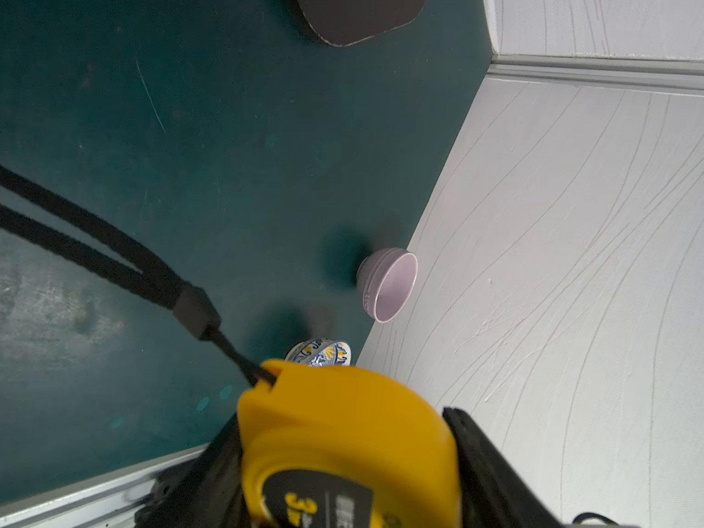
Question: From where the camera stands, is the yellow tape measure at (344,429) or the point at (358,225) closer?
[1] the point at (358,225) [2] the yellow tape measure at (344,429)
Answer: [2] the yellow tape measure at (344,429)

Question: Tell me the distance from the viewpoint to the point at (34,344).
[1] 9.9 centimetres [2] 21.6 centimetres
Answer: [2] 21.6 centimetres

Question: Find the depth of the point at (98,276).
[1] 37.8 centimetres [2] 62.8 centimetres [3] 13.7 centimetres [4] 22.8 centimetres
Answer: [4] 22.8 centimetres

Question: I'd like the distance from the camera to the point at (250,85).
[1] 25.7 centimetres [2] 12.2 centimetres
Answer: [1] 25.7 centimetres

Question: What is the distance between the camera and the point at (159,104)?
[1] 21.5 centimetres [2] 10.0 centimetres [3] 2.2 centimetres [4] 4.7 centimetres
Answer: [1] 21.5 centimetres

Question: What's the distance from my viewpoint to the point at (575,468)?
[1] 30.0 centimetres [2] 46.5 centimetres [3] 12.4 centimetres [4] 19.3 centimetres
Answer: [2] 46.5 centimetres

